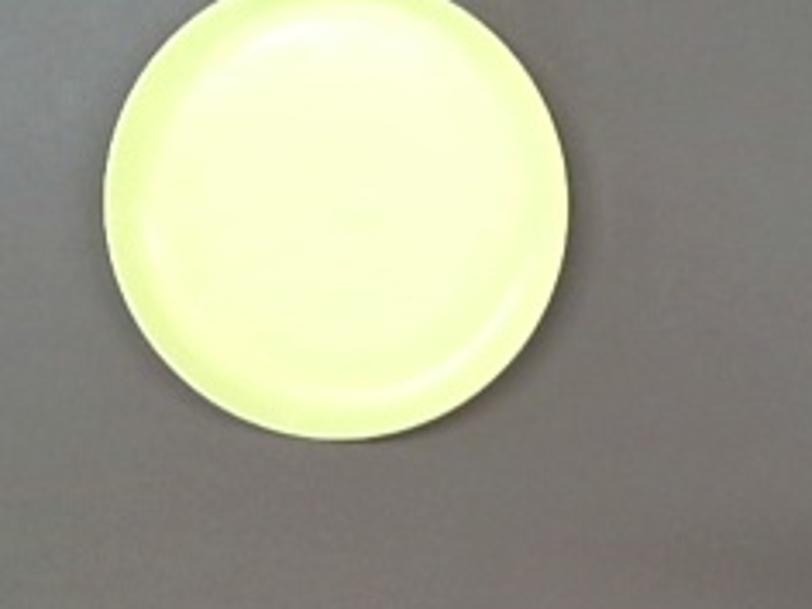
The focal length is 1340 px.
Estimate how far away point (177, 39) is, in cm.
51.9
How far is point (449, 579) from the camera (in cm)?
56.1
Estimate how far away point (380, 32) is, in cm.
52.7
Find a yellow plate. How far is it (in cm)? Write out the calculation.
Location: (335, 208)
Opposite edges: (104, 206), (569, 206)
Size in the image = 569 - 104 = 465 px
Real size ~ 18.5 cm
Depth = focal length * real size / size in the image = 1340 * 18.5 / 465 = 53.3 cm
